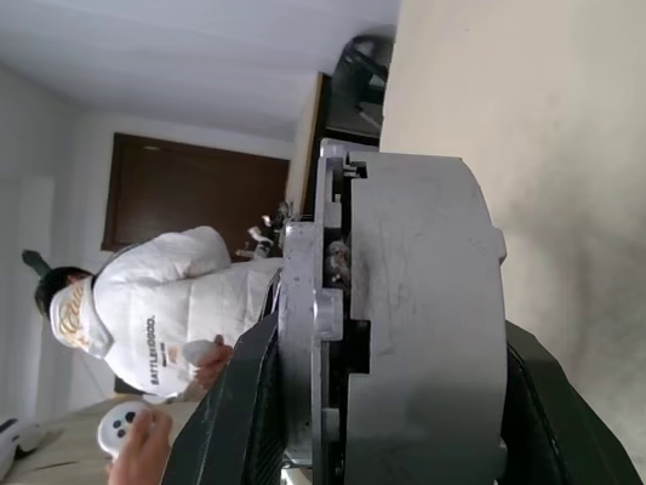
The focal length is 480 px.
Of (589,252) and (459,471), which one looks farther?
(589,252)

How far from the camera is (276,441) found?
74mm

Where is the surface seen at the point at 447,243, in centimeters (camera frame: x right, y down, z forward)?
(2.0, 0.0, 7.8)

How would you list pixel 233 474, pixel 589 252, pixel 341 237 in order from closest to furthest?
pixel 233 474, pixel 341 237, pixel 589 252

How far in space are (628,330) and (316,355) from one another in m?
0.167

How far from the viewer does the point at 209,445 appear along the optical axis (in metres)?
0.063

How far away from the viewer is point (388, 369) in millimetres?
69

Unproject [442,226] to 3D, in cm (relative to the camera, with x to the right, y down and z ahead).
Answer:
(2.0, -0.3, 8.0)

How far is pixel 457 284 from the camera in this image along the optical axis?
0.242 ft

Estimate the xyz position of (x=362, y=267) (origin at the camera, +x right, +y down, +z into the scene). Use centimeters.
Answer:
(0.6, 0.4, 7.5)

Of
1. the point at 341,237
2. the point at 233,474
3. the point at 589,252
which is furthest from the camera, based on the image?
the point at 589,252

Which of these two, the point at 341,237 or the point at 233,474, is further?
the point at 341,237

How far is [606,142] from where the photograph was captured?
212 millimetres

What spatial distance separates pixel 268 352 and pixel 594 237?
0.615 ft

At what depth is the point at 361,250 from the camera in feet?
0.251

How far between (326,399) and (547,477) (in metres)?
0.032

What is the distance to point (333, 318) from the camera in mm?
70

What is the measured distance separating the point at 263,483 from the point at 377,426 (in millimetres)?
18

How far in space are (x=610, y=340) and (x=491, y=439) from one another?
15.5cm

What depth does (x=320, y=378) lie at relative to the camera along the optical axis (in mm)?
71

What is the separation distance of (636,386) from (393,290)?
0.155m

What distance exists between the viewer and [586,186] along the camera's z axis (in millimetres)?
221

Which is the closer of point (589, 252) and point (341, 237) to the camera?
point (341, 237)
